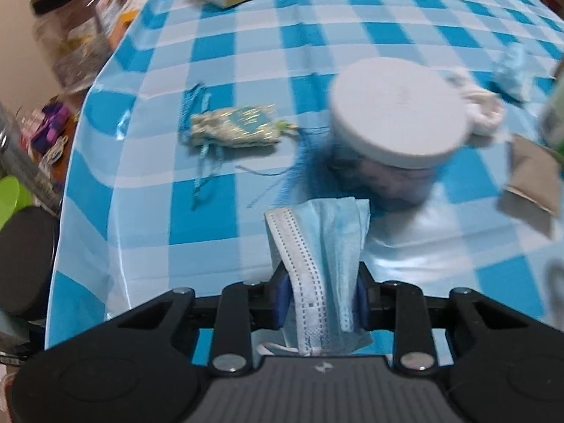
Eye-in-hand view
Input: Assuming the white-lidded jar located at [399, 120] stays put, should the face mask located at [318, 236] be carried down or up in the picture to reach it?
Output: up
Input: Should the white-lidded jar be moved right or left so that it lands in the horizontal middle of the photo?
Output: left
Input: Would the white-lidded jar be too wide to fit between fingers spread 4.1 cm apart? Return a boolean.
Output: true
